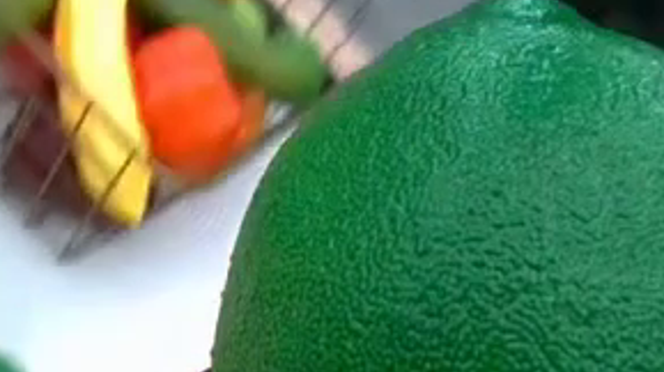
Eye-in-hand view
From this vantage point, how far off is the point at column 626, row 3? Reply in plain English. The camera is 21.6 cm from the point at column 626, row 3.
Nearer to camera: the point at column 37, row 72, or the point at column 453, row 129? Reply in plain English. Pretty sure it's the point at column 453, row 129.
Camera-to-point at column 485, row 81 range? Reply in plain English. Depth: 7.2 cm.
